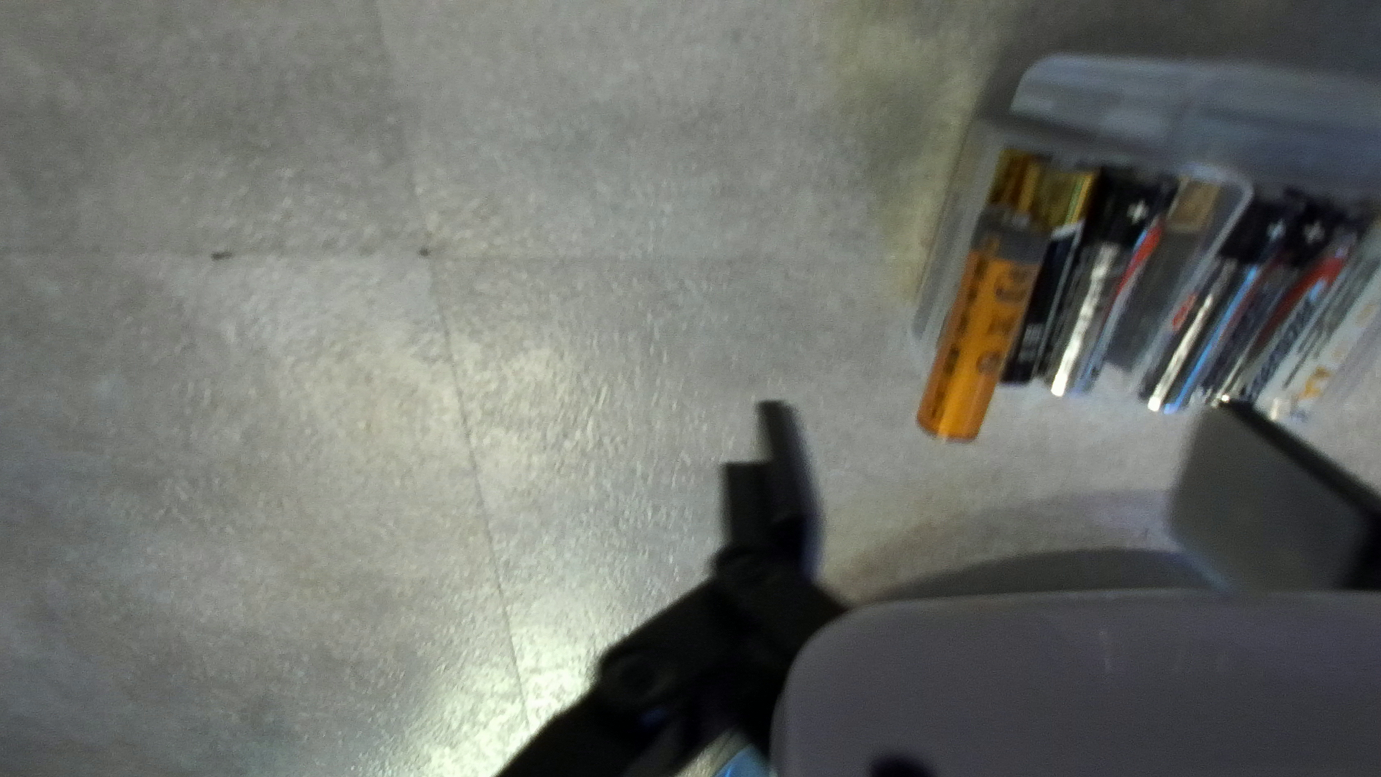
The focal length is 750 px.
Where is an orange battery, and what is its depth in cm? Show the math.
Position in the image: (1004, 255)
Endpoints: (944, 439), (1018, 218)
Apparent size = sqrt((1018 - 944)^2 + (439 - 218)^2) = 233 px
True size ≈ 4.9 cm
Depth = focal length * true size / apparent size = 750 * 4.9 / 233 = 15.8 cm
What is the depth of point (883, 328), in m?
0.197
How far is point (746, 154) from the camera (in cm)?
17.3
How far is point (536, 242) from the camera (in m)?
0.188
